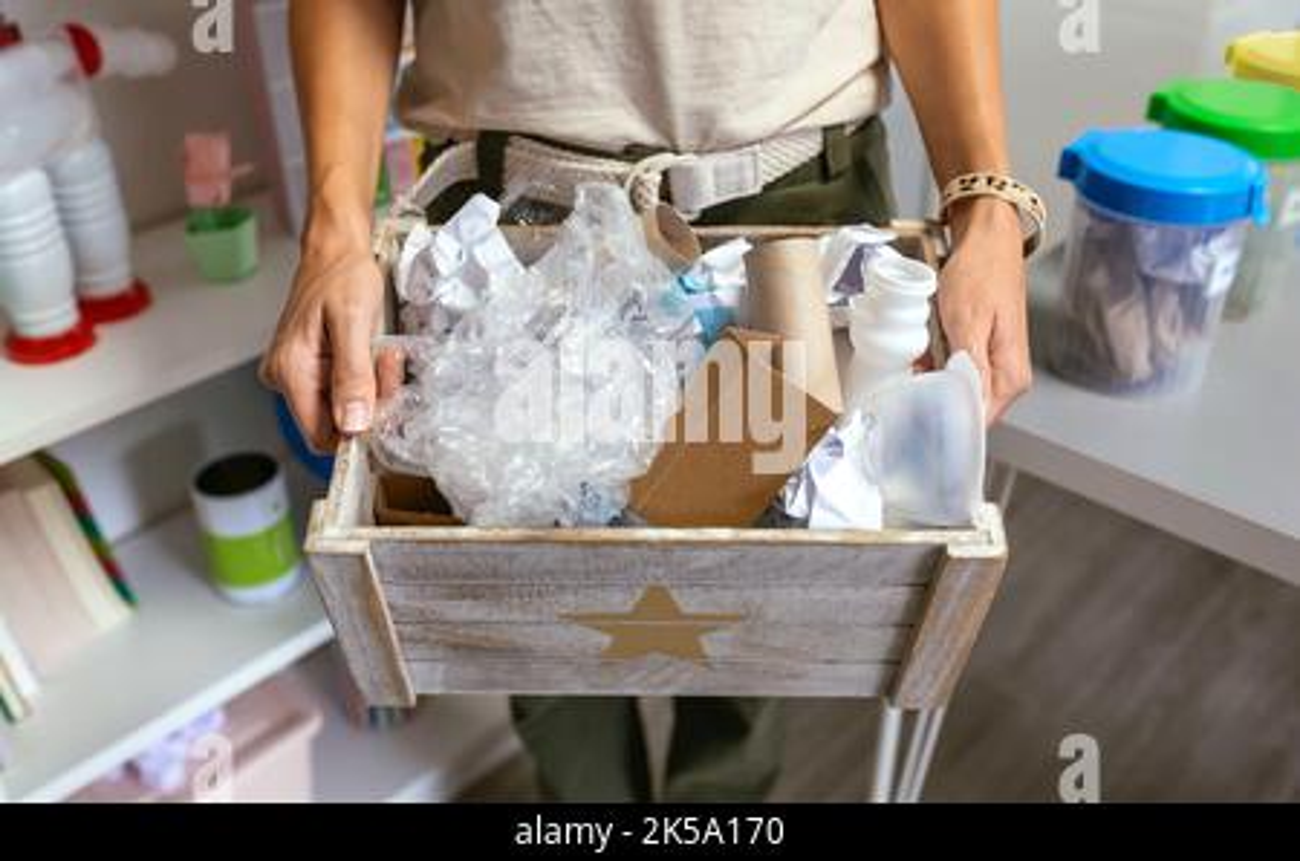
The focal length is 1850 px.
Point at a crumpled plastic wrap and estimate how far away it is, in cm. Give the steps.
Location: (541, 368)
Edge pixels: (466, 521), (622, 192)
Span in the image = sqrt((622 - 466)^2 + (521 - 192)^2) = 364 px
Actual span ≈ 20.8 cm
Distance = focal length * actual span / span in the image = 1850 * 20.8 / 364 = 105.7 cm
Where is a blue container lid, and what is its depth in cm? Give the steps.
Location: (1168, 177)
Edge pixels: (1061, 160), (1263, 192)
Span in the image = sqrt((1263 - 1061)^2 + (192 - 160)^2) = 205 px
Actual span ≈ 14.4 cm
Distance = focal length * actual span / span in the image = 1850 * 14.4 / 205 = 130.0 cm
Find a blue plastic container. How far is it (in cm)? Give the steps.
Location: (1151, 255)
Edge pixels: (1113, 391), (1185, 134)
Span in the image = sqrt((1185 - 1113)^2 + (391 - 134)^2) = 267 px
Actual span ≈ 19.2 cm
Distance = focal length * actual span / span in the image = 1850 * 19.2 / 267 = 133.0 cm
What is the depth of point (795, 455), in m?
1.012
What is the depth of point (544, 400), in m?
1.047
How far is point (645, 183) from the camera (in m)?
1.174
